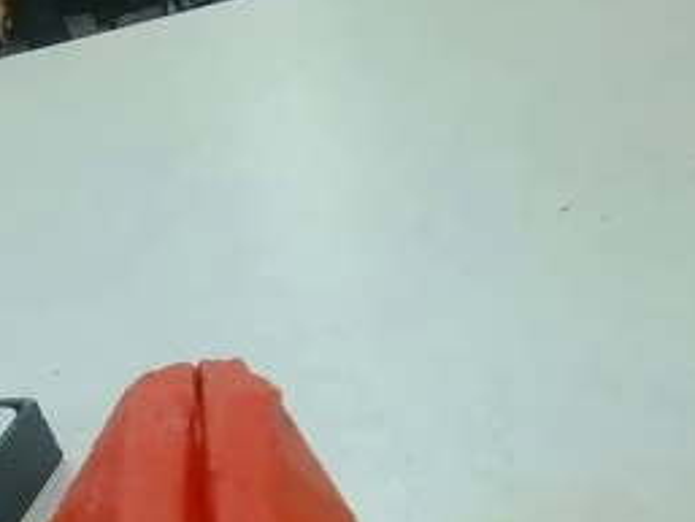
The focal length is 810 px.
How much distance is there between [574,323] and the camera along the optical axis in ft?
0.73

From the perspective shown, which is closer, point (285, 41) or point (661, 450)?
point (661, 450)

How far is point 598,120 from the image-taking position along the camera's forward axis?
33.4 cm

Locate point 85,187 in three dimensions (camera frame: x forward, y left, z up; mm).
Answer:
(406, 130, 38)

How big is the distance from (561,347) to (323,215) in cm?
12.5

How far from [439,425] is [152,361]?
98 millimetres

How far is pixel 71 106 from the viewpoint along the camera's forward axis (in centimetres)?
56.0

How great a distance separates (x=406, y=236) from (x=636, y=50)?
0.16 m

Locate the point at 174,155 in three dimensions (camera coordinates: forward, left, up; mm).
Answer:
(415, 86, 52)

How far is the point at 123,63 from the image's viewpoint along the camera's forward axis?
629 millimetres

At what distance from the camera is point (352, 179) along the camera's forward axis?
33.9cm

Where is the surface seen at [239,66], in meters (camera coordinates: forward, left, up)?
(0.528, 0.068, 0.116)

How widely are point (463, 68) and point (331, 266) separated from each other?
174 millimetres

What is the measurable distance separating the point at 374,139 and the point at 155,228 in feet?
0.33

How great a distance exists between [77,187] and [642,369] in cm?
29.8

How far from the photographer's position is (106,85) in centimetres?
58.0

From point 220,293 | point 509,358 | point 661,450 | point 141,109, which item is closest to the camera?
point 661,450

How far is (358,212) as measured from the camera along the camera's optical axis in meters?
0.31

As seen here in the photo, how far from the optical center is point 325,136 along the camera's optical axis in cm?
38.7

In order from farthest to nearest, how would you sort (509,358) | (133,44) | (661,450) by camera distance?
(133,44) → (509,358) → (661,450)

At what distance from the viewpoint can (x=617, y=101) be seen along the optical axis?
34.5 centimetres

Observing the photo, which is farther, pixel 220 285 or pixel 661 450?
pixel 220 285

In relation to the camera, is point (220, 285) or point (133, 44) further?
point (133, 44)
